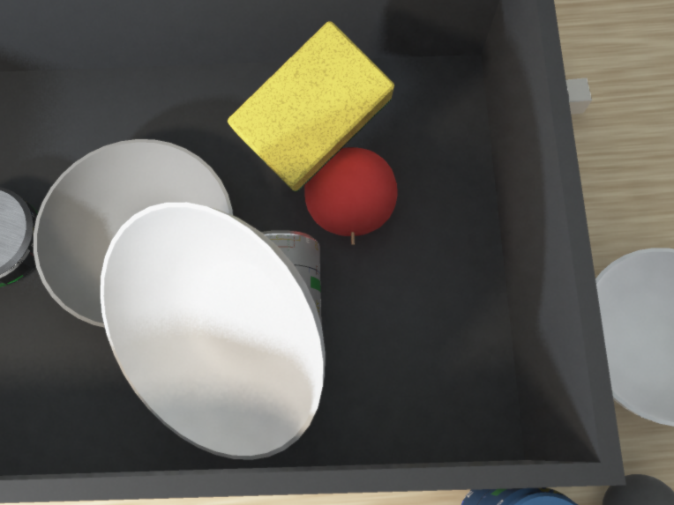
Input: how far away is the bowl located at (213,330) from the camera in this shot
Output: 0.509 metres.
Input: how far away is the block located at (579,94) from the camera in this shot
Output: 0.610 metres.
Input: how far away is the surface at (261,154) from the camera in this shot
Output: 0.505 metres.
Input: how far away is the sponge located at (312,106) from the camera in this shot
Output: 0.505 metres.
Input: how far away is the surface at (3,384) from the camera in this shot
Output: 0.563 metres.
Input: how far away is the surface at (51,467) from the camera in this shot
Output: 0.544 metres.
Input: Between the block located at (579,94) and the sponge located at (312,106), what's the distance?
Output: 0.262 metres.
